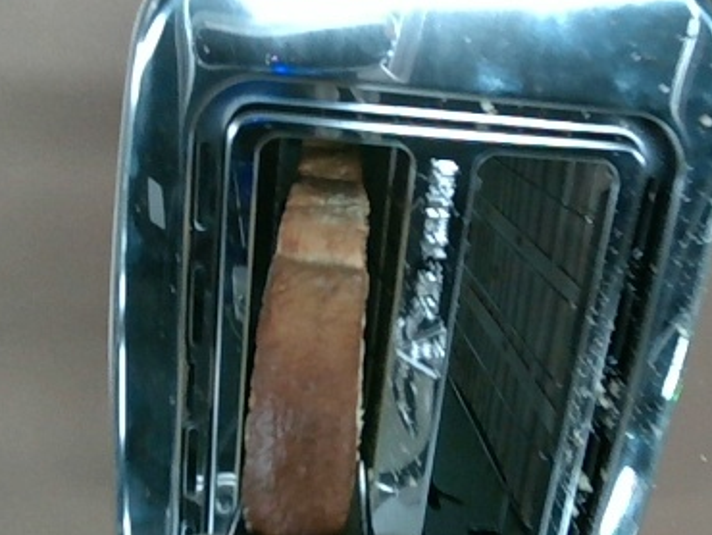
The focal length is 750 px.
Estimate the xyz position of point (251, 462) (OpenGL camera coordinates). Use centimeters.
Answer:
(-1.8, -3.3, -13.0)

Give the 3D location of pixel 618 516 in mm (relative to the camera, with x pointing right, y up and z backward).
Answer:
(75, -71, -217)

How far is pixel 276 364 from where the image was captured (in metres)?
0.13

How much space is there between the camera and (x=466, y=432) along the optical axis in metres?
0.24

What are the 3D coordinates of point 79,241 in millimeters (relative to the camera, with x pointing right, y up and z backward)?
(-132, 13, -354)

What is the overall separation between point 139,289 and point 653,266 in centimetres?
12.8

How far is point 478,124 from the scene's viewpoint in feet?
0.56

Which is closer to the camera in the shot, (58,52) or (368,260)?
(368,260)

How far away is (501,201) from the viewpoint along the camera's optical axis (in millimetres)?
233

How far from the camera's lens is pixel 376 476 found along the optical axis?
0.20 metres

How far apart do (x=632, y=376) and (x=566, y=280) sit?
3.1 centimetres

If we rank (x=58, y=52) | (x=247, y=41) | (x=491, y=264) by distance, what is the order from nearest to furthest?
(x=247, y=41) → (x=491, y=264) → (x=58, y=52)

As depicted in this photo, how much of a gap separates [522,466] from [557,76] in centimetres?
11.7

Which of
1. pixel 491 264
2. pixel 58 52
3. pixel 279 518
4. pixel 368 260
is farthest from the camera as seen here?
pixel 58 52

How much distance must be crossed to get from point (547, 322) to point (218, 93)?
0.11m

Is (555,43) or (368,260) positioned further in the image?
(368,260)

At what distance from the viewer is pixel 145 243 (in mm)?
174

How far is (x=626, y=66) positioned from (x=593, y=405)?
0.09 metres

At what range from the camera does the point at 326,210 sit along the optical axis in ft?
0.51

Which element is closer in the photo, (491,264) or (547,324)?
(547,324)

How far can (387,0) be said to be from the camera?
0.519ft

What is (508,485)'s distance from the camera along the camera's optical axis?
231 mm
